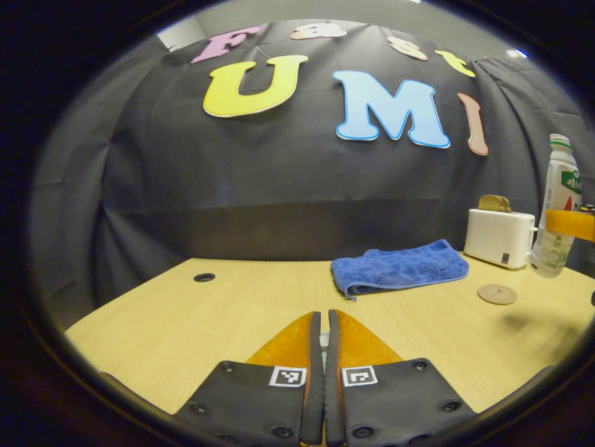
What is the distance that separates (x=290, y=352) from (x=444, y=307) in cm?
30.9

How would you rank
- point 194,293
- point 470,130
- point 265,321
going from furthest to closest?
point 470,130, point 194,293, point 265,321

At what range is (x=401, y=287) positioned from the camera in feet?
1.118

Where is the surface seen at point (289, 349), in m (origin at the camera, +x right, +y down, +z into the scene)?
(-0.007, 0.074, 0.085)

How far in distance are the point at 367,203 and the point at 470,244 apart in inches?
14.46

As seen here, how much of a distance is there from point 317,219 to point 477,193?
56.9 centimetres

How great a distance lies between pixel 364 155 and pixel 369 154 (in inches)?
0.62

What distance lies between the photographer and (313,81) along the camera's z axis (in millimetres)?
454

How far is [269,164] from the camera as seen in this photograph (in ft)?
1.625

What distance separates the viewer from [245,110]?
1.537 ft

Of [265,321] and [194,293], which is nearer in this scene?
[265,321]

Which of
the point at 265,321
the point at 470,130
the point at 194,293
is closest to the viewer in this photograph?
the point at 265,321

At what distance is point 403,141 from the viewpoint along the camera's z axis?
0.462 m

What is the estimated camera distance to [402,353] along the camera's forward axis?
0.167 m

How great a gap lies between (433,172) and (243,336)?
2.079 ft

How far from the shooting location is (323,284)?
40.6 cm

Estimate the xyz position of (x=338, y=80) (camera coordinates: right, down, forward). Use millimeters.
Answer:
(101, -496, 450)

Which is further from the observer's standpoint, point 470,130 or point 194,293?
point 470,130

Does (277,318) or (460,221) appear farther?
(460,221)

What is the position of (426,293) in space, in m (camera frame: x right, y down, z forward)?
(0.242, 0.154, 0.302)

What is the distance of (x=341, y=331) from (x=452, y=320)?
246mm

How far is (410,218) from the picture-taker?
498mm

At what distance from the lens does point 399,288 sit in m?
0.340
